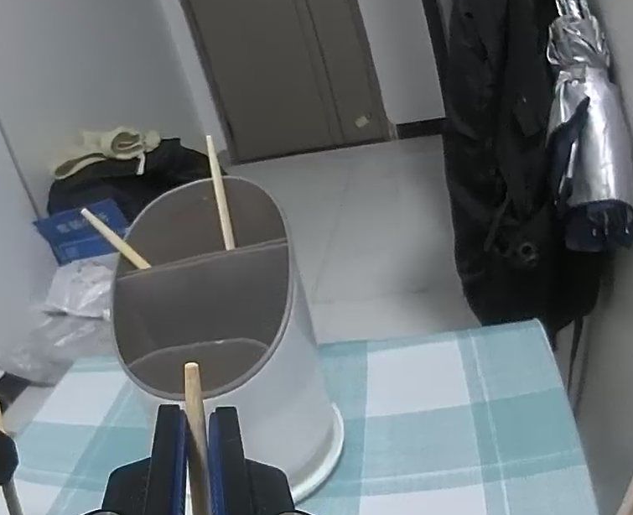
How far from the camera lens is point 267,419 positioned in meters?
0.25

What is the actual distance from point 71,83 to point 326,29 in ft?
4.21

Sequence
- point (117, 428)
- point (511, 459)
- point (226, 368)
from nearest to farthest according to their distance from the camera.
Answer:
point (226, 368) → point (511, 459) → point (117, 428)

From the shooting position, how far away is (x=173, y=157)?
4.451ft

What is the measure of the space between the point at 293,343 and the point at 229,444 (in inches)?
6.10

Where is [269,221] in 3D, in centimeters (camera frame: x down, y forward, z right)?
(-2.0, 28.4, -2.6)

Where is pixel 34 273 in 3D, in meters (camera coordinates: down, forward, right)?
(0.040, 1.287, -0.779)

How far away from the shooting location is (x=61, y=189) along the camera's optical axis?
1.32m

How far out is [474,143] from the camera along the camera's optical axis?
18.94 inches

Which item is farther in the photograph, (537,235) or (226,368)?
(537,235)

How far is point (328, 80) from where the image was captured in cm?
245.1

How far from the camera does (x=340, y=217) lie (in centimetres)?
176.6

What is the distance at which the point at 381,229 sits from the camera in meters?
1.62

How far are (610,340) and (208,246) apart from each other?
1.521ft

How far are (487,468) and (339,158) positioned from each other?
220.6cm

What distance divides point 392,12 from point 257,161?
1047 mm

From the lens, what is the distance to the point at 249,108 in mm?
2583

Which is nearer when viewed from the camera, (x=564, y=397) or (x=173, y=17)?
(x=564, y=397)

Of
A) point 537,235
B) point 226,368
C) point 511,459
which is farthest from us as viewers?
point 537,235

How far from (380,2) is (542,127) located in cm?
207.6

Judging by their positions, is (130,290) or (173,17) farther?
(173,17)

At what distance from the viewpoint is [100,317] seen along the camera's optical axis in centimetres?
118.2

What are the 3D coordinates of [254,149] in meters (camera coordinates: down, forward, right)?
(-0.572, 2.694, -0.317)
